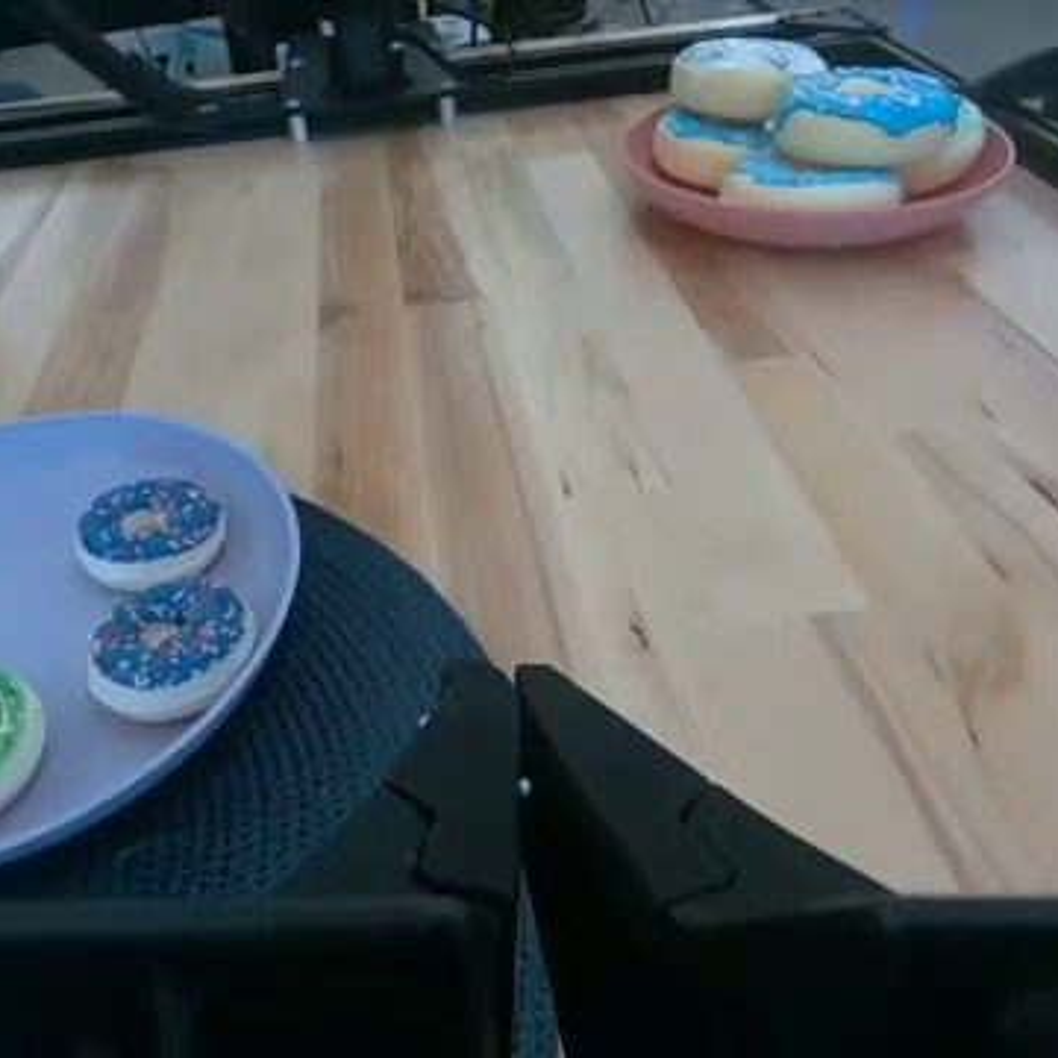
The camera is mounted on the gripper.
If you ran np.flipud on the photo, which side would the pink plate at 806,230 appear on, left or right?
right
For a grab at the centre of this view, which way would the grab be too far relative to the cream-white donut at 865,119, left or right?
left
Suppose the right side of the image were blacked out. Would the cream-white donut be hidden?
yes
